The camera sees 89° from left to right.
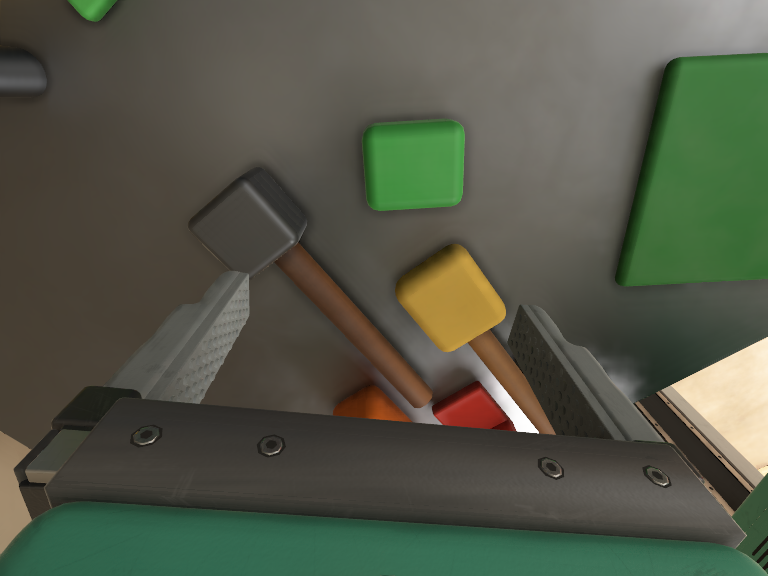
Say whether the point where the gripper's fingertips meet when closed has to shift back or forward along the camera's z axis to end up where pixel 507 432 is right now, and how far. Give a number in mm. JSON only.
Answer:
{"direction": "back", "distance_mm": 86}

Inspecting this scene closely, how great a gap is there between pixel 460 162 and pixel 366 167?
0.180 feet

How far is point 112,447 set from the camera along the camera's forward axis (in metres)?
0.063

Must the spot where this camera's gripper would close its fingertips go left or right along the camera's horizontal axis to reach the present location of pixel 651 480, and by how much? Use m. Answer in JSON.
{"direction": "right", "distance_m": 0.049}

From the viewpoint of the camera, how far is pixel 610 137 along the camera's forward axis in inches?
10.06

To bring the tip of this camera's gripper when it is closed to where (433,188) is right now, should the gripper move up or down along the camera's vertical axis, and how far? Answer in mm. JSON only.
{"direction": "up", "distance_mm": 68}

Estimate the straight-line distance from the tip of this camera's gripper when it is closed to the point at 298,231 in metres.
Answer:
0.103

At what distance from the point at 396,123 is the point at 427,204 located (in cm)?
5.0

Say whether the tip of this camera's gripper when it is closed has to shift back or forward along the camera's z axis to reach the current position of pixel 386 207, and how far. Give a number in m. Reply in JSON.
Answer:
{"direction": "forward", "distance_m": 0.075}

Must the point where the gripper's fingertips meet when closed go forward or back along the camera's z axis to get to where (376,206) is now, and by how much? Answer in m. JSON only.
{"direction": "forward", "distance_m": 0.074}

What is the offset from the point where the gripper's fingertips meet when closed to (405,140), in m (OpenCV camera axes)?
(0.012, -0.092, 0.056)

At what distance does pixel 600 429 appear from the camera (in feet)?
0.342

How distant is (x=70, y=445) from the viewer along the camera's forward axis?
0.242ft

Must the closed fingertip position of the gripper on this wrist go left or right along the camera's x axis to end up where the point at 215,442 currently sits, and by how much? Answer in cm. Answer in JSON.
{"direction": "left", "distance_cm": 2.9}

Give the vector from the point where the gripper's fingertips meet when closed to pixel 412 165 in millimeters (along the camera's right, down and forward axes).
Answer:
(16, -80, 63)

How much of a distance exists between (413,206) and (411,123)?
0.047m

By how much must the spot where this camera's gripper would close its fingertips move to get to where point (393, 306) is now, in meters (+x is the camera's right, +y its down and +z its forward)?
(0.007, 0.006, 0.143)

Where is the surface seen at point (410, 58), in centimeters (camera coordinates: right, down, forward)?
(1.6, -13.6, 23.3)

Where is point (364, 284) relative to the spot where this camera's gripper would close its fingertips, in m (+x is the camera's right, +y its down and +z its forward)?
(-0.015, -0.012, 0.134)

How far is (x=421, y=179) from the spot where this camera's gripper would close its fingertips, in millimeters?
101
